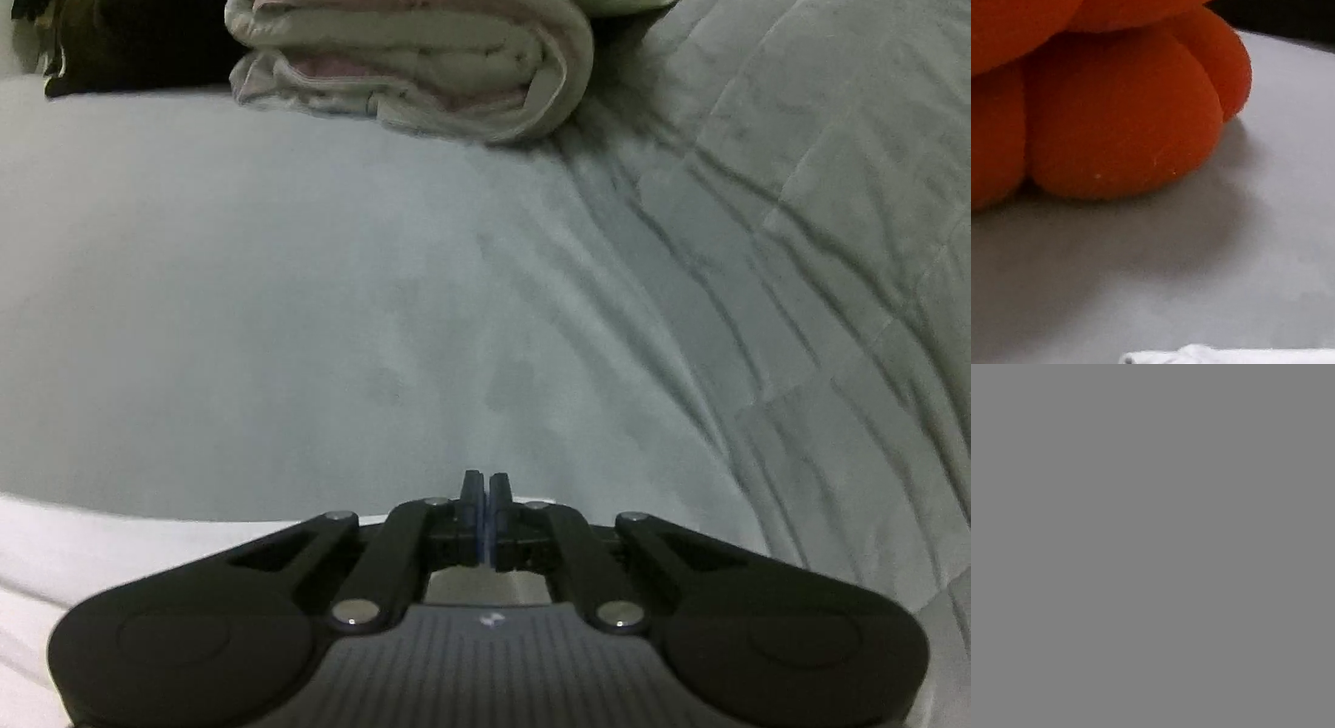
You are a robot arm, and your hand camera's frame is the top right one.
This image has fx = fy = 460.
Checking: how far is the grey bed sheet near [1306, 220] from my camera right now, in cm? 25.8 centimeters
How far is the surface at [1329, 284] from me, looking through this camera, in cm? 20.8 centimeters
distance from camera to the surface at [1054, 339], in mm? 164 millimeters
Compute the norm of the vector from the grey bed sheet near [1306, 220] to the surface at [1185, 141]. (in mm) 87 millimeters
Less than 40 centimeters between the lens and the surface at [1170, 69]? yes
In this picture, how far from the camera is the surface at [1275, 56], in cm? 62.0 centimeters
